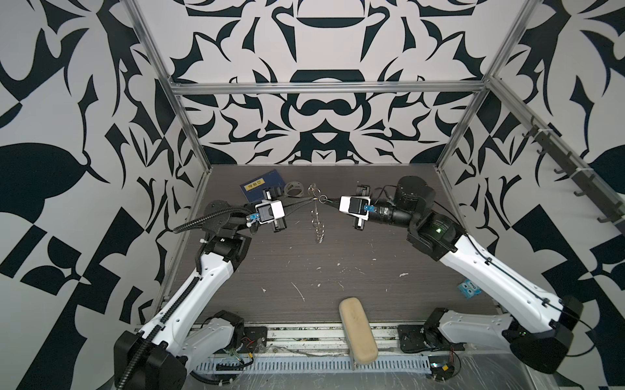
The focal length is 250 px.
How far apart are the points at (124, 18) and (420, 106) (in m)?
1.071
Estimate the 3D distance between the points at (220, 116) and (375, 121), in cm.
67.9
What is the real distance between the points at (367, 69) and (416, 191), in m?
0.634
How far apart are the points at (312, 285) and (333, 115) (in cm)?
69.0
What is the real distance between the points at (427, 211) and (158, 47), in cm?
99.4
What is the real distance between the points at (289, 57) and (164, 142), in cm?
56.7
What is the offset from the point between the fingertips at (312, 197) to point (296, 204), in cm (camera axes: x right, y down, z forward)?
-3.6, 1.5, -1.7
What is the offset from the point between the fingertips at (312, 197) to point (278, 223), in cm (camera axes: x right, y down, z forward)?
-7.3, 5.6, -2.5
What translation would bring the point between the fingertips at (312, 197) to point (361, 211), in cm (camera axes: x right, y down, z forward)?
9.1, 2.3, -10.3
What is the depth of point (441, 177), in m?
1.246
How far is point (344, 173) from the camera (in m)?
1.221
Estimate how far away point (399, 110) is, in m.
1.047
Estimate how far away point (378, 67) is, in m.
0.910
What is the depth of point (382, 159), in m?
1.249
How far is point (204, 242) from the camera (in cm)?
56.4
